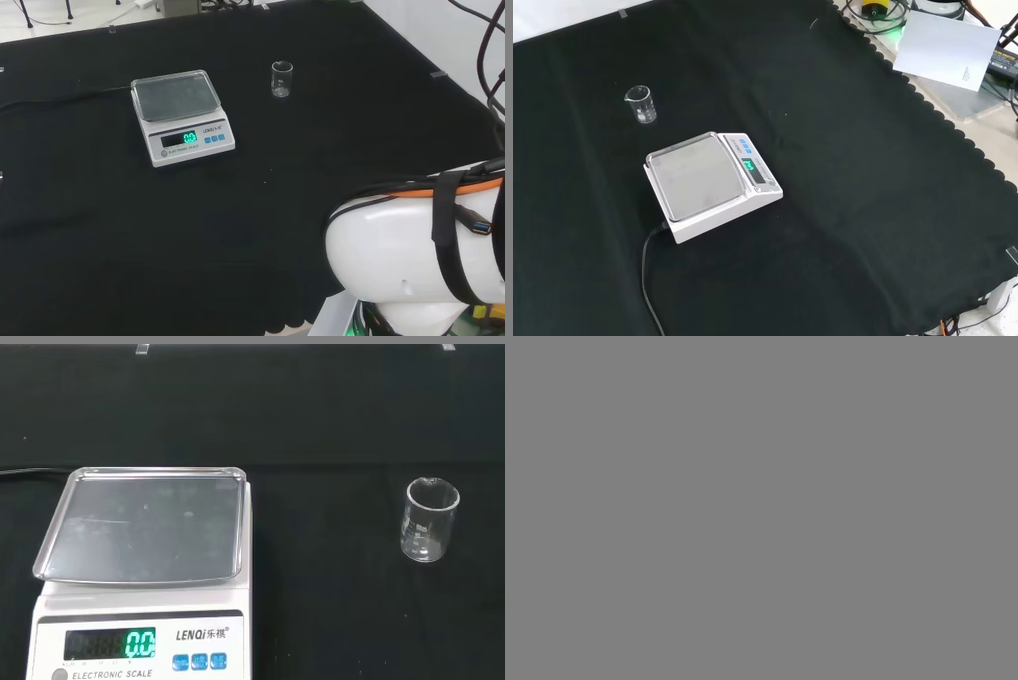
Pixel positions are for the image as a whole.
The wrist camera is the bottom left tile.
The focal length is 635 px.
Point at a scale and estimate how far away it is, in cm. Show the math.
Pixel: (143, 596)
Edge pixels: (43, 587), (250, 587)
Apparent span = 250 - 43 = 207 px
Real span ≈ 18.6 cm
Depth = focal length · real span / apparent span = 635 · 18.6 / 207 = 57.1 cm
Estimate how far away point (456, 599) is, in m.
0.649
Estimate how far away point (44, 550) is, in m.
0.590
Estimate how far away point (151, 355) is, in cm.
102.6
